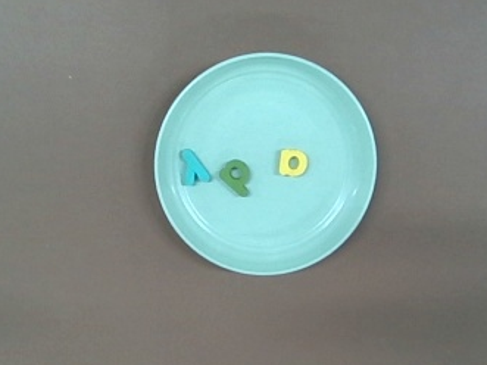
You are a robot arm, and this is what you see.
Operator: What's the distance to the blue plate from the camera position?
1: 23.7cm
2: 5.1cm
3: 10.9cm
4: 51.4cm
Robot: 4
Operator: I'm about to grab the blue plate. How wide is it?
1: 32.8cm
2: 11.9cm
3: 19.8cm
Robot: 3
